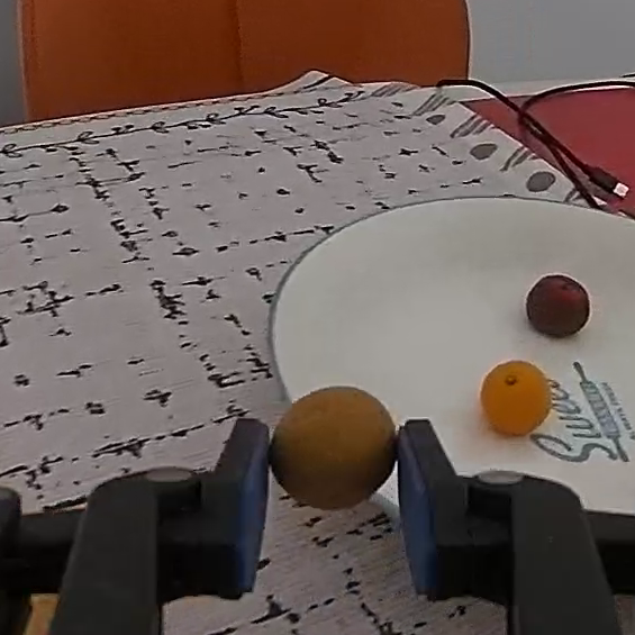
- Would the small orange fruit located at (515, 397) have to move rightward in the picture to reach its centre?
- no
- Which is nearer the right edge of the frame, the dark red fruit located at (558, 302) or the round brown fruit located at (330, 448)?
- the dark red fruit
- Were the two exactly the same model, which would appear bigger in this gripper's view, the dark red fruit located at (558, 302) or the round brown fruit located at (330, 448)?
- the round brown fruit
- Suppose scene points in front of the lens get negative z values. Which object's z is the minimum of the two, the round brown fruit located at (330, 448) or the small orange fruit located at (515, 397)?
- the small orange fruit
- If a printer prints this photo starting from its top edge, which of the round brown fruit located at (330, 448) or the dark red fruit located at (558, 302) gets printed first?
- the dark red fruit
- Would a gripper starting at the right edge of the image have more or less risk of hitting the small orange fruit located at (515, 397) than one at the left edge?
- more
